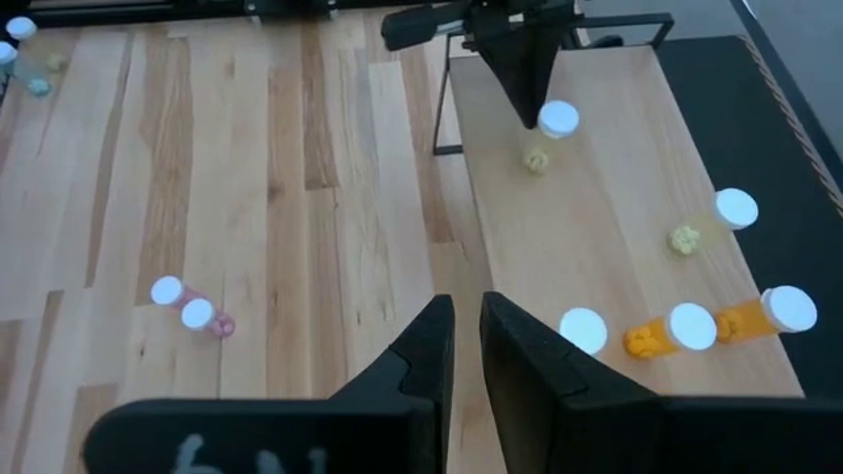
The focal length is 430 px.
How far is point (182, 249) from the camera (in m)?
0.460
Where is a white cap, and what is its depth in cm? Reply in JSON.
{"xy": [584, 329], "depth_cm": 23.6}
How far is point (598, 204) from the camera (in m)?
0.335
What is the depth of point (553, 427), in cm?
6.2
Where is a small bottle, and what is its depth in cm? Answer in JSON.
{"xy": [704, 231], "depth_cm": 33.0}
